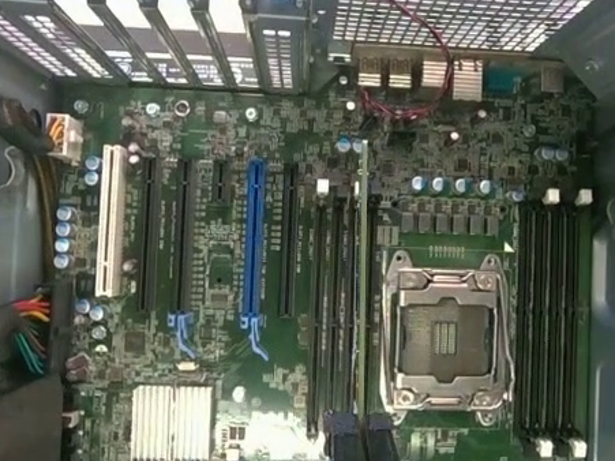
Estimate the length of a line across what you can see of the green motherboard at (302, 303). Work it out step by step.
Physical span ≈ 30.2 cm
Edges: (79, 310), (587, 296)
Span in pixels = sqrt((587 - 79)^2 + (310 - 296)^2) = 508 px
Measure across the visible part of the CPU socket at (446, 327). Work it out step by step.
Physical span ≈ 8.3 cm
Edges: (446, 269), (446, 409)
Span in pixels = 409 - 269 = 140 px
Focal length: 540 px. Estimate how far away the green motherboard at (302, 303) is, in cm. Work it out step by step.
Distance = focal length * physical span / span in pixels = 540 * 30.2 / 508 = 32.1 cm
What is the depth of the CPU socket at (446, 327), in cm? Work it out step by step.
Distance = focal length * physical span / span in pixels = 540 * 8.3 / 140 = 32.0 cm
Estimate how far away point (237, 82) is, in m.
0.305
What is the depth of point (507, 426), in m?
0.324
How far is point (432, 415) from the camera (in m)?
0.321
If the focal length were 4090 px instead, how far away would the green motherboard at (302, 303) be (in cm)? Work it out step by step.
Distance = focal length * physical span / span in pixels = 4090 * 30.2 / 508 = 243.1 cm
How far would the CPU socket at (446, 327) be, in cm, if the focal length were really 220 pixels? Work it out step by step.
Distance = focal length * physical span / span in pixels = 220 * 8.3 / 140 = 13.0 cm
